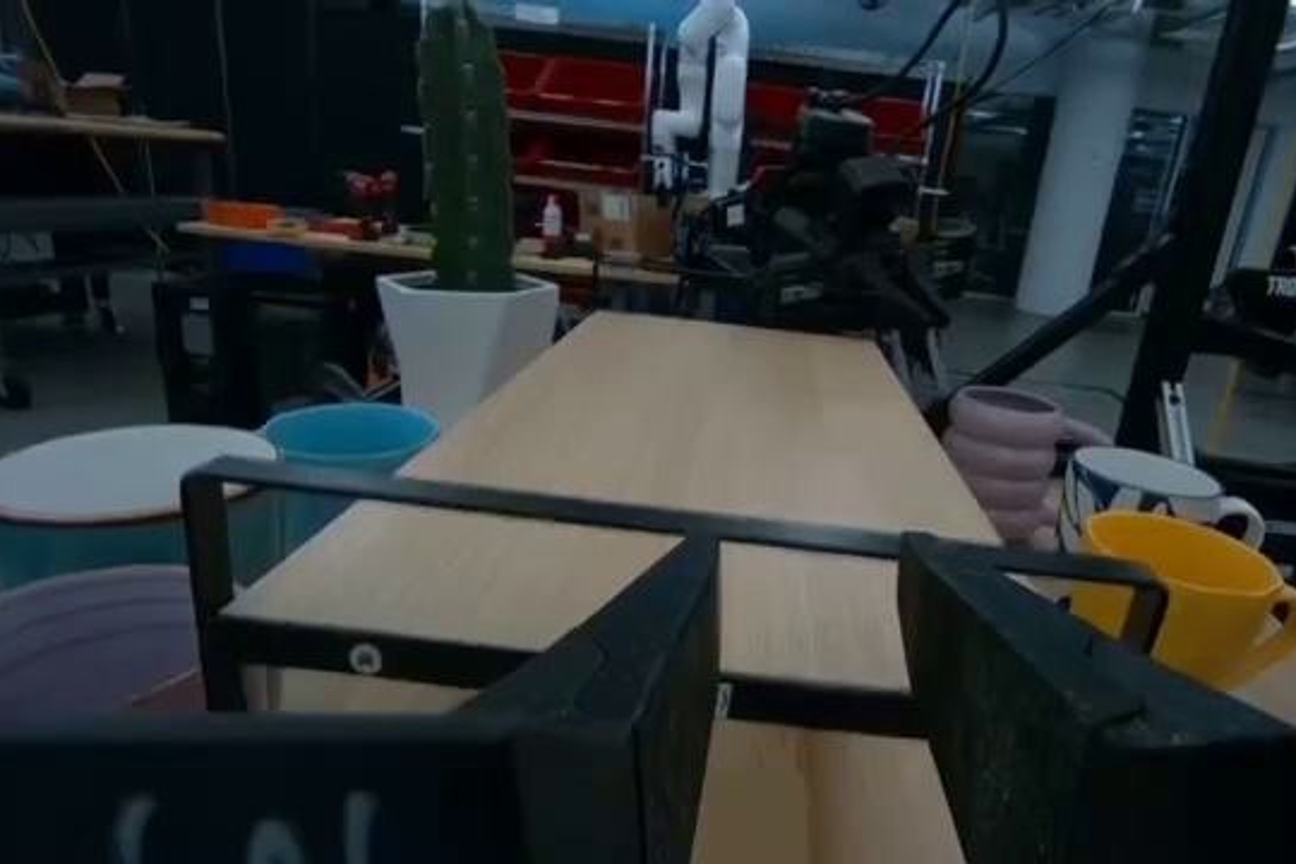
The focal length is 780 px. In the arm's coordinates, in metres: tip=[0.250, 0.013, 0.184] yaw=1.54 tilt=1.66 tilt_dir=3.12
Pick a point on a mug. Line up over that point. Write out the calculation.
Mug: pixel (1239, 591)
Going straight down, the gripper lands at: (783, 827)
Offset right in the image ≈ 0.237 m
Offset up in the image ≈ 0.241 m
Image right, in the arm's axes = (cos(yaw), sin(yaw)) = (cos(1.54), sin(1.54)) = (0.031, 1.000)
Image up, in the arm's axes = (-sin(yaw), cos(yaw)) = (-1.000, 0.031)
Move = offset right * image right + offset up * image up = 0.237 * (0.031, 1.000) + 0.241 * (-1.000, 0.031) = (-0.234, 0.244) m
New position = tip + move = (0.250, 0.013) + (-0.234, 0.244) = (0.016, 0.257) m
Length of the move = sqrt((-0.234)^2 + 0.244^2) = 0.338 m
Lined up already (within 0.02 m)? 0.338 >= 0.02, so no
